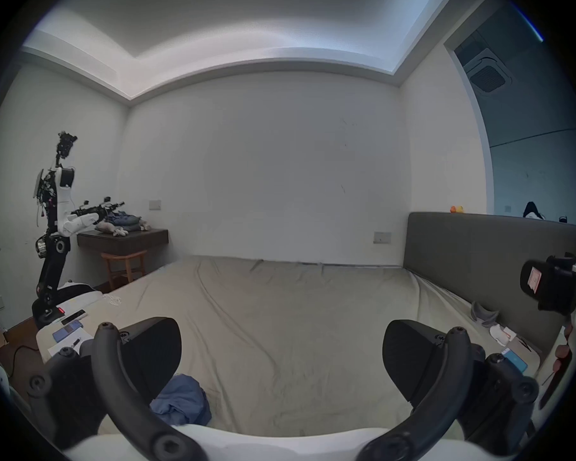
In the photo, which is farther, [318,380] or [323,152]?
[323,152]

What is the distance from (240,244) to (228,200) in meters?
0.395

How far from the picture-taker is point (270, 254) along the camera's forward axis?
1516 mm

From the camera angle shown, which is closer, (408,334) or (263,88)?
(408,334)

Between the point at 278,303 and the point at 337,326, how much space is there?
0.989 ft

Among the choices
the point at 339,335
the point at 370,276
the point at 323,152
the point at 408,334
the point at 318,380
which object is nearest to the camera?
the point at 408,334

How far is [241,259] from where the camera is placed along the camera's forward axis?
4.982 ft

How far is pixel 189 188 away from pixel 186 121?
71.3 cm

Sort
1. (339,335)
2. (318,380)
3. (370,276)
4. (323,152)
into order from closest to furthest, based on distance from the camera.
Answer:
(318,380), (339,335), (370,276), (323,152)

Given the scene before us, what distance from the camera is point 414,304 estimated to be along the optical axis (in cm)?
75.0

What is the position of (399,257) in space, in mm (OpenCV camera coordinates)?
(1042, 247, 1473)

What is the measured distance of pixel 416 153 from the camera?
127.4cm

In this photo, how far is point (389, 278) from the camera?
3.781 feet

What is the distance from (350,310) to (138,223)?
1.881m

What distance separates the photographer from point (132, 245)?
3.483 feet

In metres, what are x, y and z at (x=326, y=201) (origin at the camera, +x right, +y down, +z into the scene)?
(0.316, -0.235, 1.456)

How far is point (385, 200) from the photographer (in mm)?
1431

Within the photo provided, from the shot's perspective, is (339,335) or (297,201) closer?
(339,335)

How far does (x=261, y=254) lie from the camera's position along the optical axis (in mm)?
1518

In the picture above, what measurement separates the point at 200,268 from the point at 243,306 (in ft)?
2.076

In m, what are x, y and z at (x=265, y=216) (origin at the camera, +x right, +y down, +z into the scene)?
(-0.182, -0.117, 1.483)

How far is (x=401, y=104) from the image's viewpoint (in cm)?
131.4

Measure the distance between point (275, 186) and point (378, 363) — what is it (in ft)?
4.441
